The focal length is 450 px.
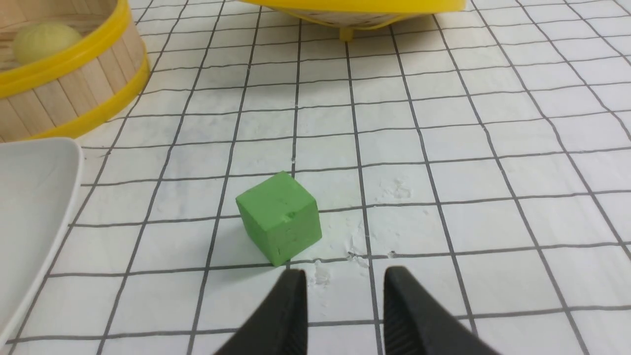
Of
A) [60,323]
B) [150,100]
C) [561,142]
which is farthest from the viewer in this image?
[150,100]

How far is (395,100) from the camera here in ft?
1.144

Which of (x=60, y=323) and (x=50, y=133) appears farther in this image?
(x=50, y=133)

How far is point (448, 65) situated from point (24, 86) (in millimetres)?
321

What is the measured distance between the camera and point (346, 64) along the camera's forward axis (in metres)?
0.394

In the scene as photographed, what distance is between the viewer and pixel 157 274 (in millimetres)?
249

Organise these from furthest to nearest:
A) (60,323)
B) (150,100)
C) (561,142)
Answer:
(150,100)
(561,142)
(60,323)

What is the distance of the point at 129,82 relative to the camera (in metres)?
0.371

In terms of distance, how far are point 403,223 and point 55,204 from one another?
0.700 ft

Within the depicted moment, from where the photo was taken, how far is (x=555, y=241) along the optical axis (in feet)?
0.793

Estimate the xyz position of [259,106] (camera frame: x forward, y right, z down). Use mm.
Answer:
(359, -45, -61)

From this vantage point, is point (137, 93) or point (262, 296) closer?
point (262, 296)

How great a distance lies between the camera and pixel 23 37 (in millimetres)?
340

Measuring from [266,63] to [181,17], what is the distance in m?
0.157

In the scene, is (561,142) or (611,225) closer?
(611,225)

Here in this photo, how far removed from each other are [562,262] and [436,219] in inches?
2.63

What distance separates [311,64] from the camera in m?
0.401

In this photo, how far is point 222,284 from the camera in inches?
9.47

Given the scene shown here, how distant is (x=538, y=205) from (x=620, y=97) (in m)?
0.139

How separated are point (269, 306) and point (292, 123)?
25.8cm

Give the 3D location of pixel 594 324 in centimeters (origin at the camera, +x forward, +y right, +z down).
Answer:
(20.7, 13.0, 6.6)

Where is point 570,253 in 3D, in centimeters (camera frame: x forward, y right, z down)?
(23.5, 13.4, 3.7)

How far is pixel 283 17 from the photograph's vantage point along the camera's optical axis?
1.565 feet
